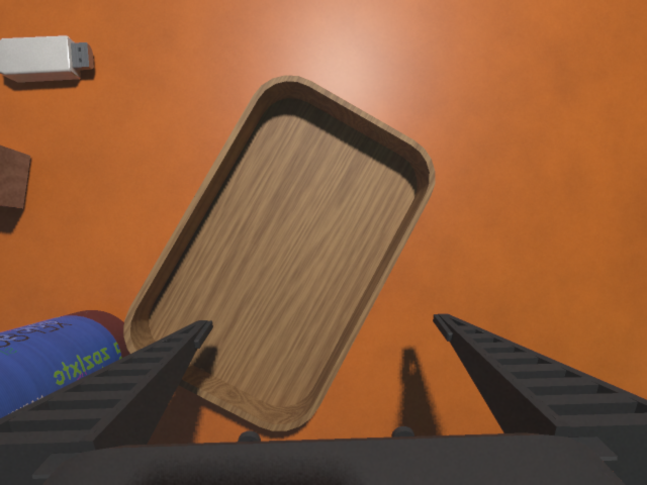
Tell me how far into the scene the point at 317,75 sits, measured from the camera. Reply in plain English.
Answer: The camera is 181 millimetres from the point at 317,75.
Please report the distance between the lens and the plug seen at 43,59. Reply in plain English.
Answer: About 162 millimetres.
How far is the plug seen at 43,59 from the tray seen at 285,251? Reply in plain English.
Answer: Roughly 170 millimetres in a straight line.
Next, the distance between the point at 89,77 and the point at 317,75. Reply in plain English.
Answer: Close to 134 millimetres.
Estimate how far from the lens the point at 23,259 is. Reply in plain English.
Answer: About 167 millimetres.
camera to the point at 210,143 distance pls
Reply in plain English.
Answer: Approximately 175 millimetres.
